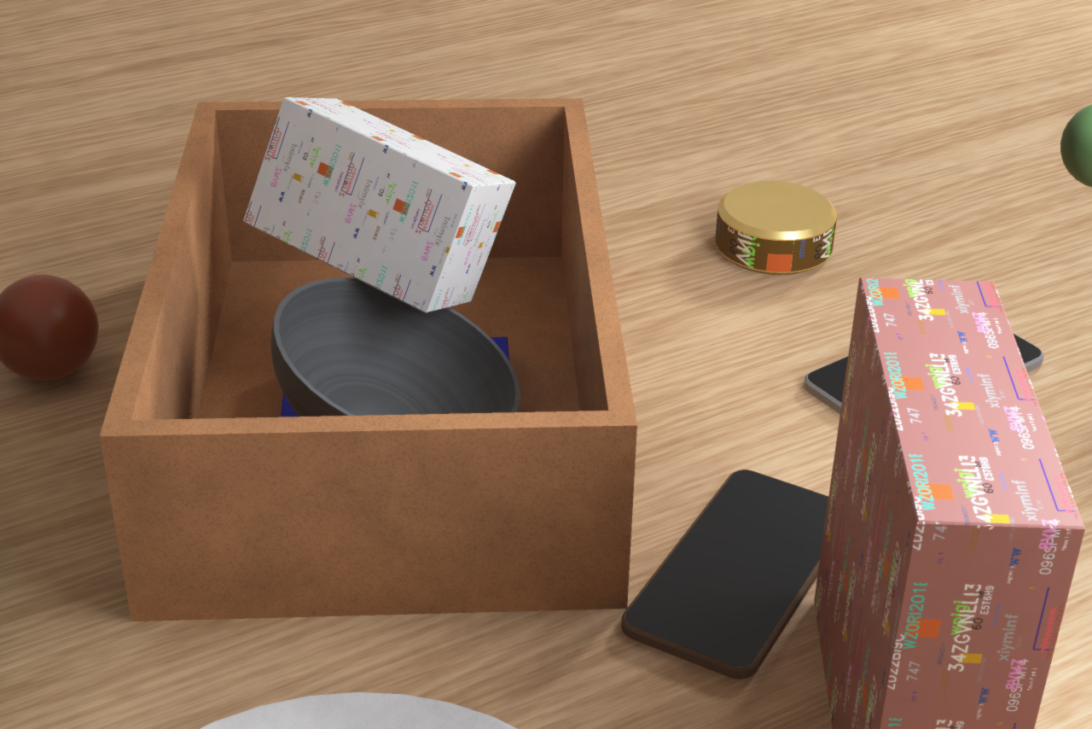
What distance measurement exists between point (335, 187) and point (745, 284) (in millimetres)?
330

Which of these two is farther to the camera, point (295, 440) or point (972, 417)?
point (295, 440)

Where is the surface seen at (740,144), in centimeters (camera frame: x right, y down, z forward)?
(15.9, -17.9, 132.5)

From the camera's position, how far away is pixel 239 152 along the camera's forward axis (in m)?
1.106

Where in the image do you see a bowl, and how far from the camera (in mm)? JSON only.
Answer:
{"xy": [384, 356], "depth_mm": 972}

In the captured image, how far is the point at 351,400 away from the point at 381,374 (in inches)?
1.41

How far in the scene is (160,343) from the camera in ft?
2.874

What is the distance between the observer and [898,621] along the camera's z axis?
636mm

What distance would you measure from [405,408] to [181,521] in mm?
180

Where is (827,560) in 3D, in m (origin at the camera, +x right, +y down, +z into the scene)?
(0.143, 0.099, 0.824)

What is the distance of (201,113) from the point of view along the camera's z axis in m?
1.082

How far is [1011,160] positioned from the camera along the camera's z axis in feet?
4.289

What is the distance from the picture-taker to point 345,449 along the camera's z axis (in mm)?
795

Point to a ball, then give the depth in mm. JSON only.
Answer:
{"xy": [46, 328], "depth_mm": 990}

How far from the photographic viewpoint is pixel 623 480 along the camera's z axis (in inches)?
32.06

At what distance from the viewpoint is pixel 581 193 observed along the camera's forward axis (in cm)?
99.6

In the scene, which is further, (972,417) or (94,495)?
(94,495)

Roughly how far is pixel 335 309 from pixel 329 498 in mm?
177

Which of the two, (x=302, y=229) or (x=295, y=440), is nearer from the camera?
(x=295, y=440)
